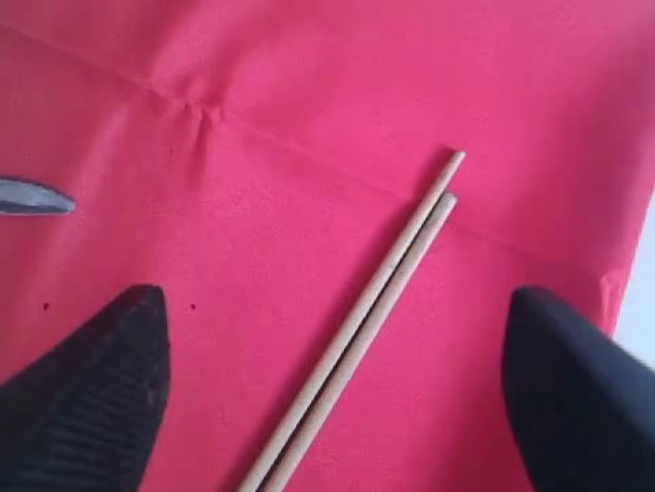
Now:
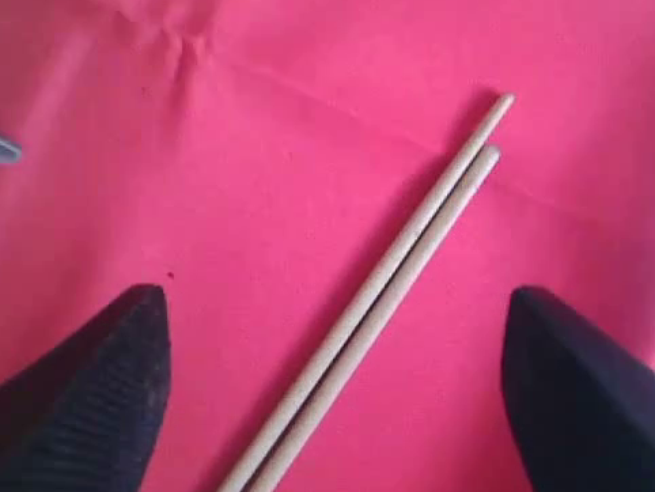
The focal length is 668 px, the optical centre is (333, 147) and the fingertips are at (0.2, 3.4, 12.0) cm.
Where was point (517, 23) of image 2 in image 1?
[465, 94]
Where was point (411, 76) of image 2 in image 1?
[384, 138]
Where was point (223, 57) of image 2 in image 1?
[234, 124]
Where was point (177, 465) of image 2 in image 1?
[197, 472]
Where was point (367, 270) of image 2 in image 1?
[353, 299]
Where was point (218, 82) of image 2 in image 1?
[230, 144]
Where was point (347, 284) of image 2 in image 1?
[337, 311]
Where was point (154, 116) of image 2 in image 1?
[179, 173]
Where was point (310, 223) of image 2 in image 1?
[306, 261]
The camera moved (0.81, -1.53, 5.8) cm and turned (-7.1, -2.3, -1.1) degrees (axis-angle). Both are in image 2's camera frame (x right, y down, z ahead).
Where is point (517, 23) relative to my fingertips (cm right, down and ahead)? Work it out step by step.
Same point in image 1: (465, 94)
Lens distortion: small, but the parallax is too slight for a reliable depth
Estimated depth: about 25.3 cm
Right of the camera = (x - centre x) * depth / focal length = (517 - 333) * 25.3 / 668 = 7.0 cm
Down from the camera = (y - centre y) * depth / focal length = (23 - 147) * 25.3 / 668 = -4.7 cm
Offset = (right, down, depth) - fingertips = (7.0, -4.7, 25.3) - (0.2, 3.4, 12.0) = (6.8, -8.1, 13.3) cm
Is that point where the fingertips would close? no
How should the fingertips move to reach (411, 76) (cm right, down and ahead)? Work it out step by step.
Same point in image 1: (384, 138)
Lens distortion: small
Without the rotation = (384, 138) rotated by (7.1, 2.3, 1.1) degrees = (413, 56)
Shift in y = 56 - 76 = -20 px
Pixels from centre = 56 - 147 = -91 px
Depth = (focal length * move down - pixels from centre * move ahead) / shift = (668 * (-1.53) - (-91) * 5.8) / (-20) = (-1022.04 - (-527.8)) / (-20) = -494.24 / (-20) = 24.7 cm
Right of the camera = (x - centre x) * depth / focal length = (411 - 333) * 24.7 / 668 = 2.9 cm
Down from the camera = (y - centre y) * depth / focal length = (76 - 147) * 24.7 / 668 = -2.6 cm
Offset = (right, down, depth) - fingertips = (2.9, -2.6, 24.7) - (0.2, 3.4, 12.0) = (2.7, -6.0, 12.7) cm
Is that point where the fingertips would close? no
